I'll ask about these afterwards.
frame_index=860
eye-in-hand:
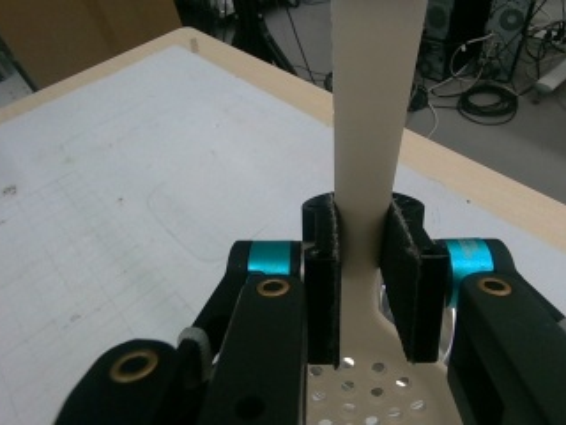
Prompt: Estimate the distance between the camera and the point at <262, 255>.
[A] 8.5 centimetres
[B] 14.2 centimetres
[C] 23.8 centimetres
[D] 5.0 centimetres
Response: [A] 8.5 centimetres

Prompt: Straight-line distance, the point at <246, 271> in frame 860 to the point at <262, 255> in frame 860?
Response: 0.5 centimetres

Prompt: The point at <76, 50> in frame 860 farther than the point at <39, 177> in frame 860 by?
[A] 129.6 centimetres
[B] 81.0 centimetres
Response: [A] 129.6 centimetres

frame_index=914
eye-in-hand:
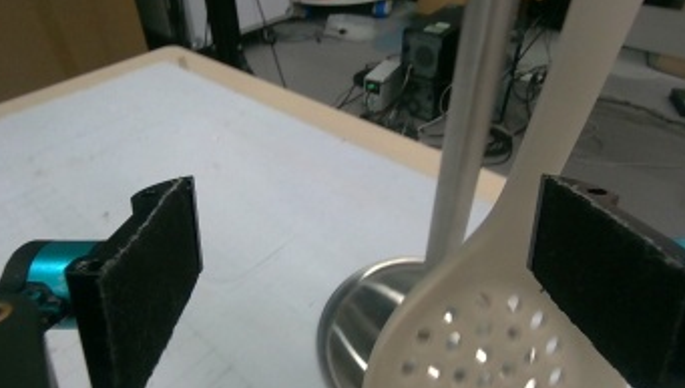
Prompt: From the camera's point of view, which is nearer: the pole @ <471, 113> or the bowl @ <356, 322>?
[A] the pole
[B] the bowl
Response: [A] the pole

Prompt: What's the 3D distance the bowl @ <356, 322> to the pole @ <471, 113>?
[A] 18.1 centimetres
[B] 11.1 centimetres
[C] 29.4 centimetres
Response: [A] 18.1 centimetres

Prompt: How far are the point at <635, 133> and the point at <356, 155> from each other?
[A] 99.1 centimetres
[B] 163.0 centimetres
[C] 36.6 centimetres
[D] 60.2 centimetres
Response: [B] 163.0 centimetres

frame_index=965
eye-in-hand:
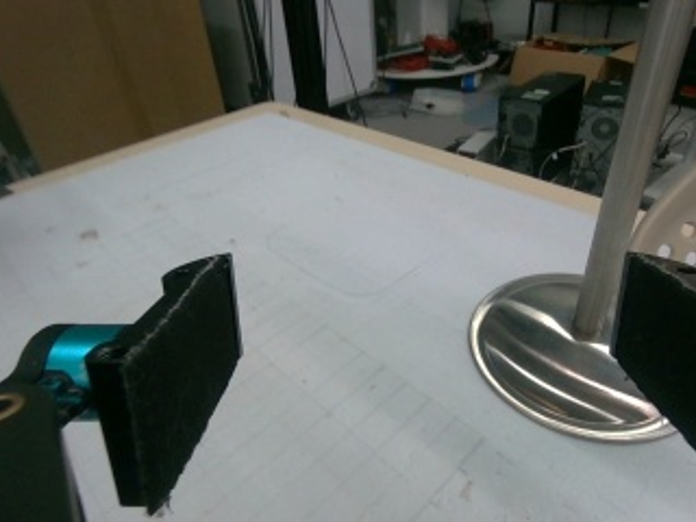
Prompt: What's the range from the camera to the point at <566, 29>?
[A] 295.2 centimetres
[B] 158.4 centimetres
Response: [A] 295.2 centimetres

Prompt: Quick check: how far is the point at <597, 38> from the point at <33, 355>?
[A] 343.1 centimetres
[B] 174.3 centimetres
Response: [A] 343.1 centimetres

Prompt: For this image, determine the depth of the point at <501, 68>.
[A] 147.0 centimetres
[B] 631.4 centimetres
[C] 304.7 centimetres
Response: [C] 304.7 centimetres

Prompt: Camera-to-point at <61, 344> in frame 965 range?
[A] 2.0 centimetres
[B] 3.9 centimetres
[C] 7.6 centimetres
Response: [C] 7.6 centimetres

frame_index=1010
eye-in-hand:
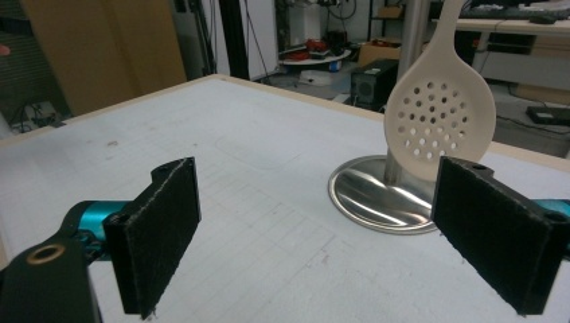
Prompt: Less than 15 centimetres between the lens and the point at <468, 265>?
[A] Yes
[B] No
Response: [B] No

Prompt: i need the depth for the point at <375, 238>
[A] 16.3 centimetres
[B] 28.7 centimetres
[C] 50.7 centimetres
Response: [B] 28.7 centimetres

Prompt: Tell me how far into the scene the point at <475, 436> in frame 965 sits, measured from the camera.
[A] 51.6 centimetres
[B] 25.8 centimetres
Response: [B] 25.8 centimetres

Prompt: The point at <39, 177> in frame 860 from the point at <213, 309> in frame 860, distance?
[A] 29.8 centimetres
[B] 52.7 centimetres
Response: [B] 52.7 centimetres

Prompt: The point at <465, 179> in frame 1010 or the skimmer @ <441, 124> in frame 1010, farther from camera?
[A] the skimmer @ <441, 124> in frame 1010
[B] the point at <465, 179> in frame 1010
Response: [A] the skimmer @ <441, 124> in frame 1010

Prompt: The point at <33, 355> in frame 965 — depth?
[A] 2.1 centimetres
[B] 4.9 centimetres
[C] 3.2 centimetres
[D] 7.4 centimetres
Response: [D] 7.4 centimetres

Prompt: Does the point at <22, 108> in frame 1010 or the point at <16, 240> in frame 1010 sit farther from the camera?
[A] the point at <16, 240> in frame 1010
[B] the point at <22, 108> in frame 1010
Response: [B] the point at <22, 108> in frame 1010

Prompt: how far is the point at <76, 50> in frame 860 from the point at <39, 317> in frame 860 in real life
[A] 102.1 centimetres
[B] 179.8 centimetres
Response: [B] 179.8 centimetres

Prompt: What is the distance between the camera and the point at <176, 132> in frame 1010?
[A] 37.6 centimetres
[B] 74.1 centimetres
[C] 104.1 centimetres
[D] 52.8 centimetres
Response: [D] 52.8 centimetres

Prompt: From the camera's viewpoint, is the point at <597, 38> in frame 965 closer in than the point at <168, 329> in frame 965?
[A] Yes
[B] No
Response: [B] No

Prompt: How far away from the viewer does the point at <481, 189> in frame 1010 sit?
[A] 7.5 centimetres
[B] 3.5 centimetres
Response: [A] 7.5 centimetres

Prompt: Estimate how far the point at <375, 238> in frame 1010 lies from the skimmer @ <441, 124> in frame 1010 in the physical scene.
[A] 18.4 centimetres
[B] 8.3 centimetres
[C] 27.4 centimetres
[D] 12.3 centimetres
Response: [D] 12.3 centimetres

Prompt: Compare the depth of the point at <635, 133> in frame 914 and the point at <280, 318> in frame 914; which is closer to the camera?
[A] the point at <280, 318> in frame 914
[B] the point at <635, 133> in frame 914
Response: [A] the point at <280, 318> in frame 914

